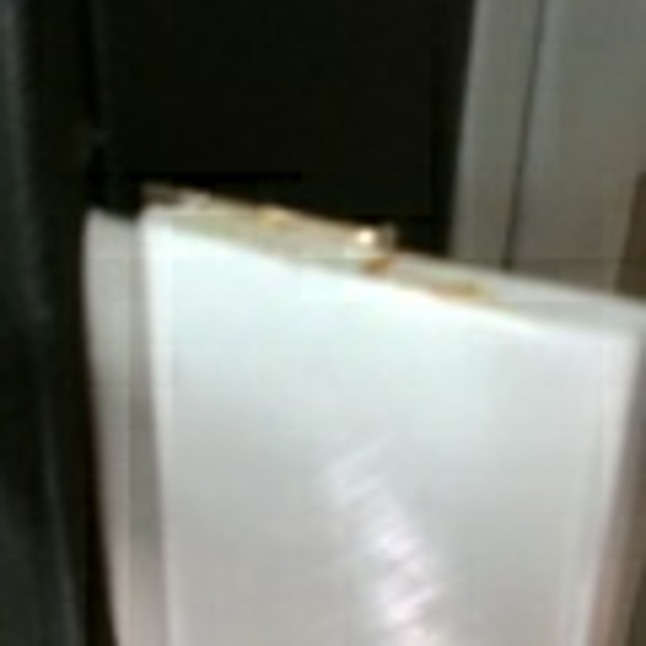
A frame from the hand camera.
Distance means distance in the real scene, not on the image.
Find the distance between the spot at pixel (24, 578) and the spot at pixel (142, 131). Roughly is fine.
4 centimeters

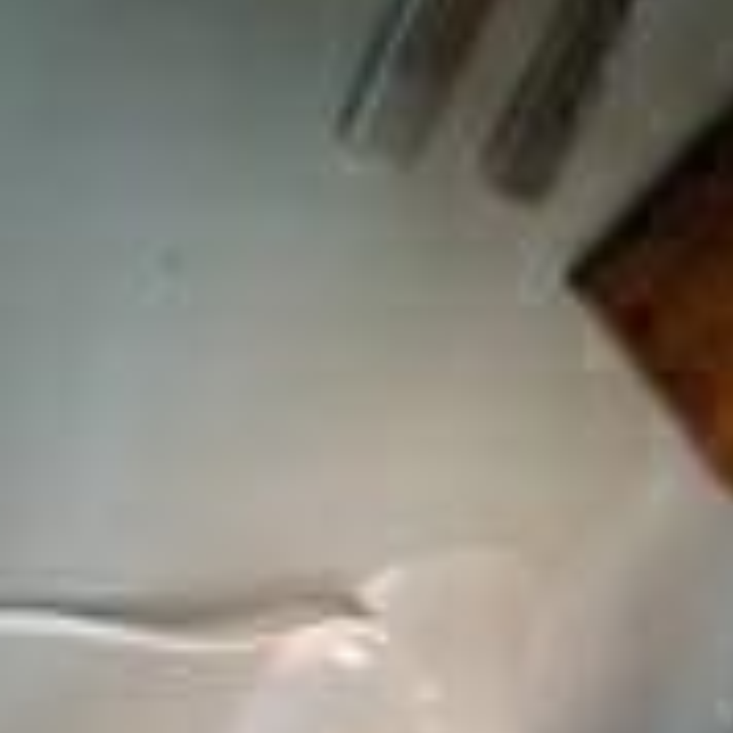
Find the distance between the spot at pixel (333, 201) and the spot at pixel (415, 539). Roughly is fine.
13 centimeters

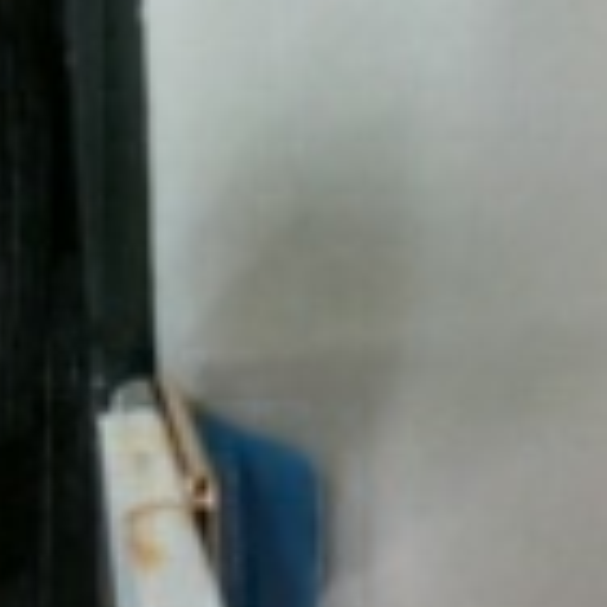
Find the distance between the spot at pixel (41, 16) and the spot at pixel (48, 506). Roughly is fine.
8 centimeters

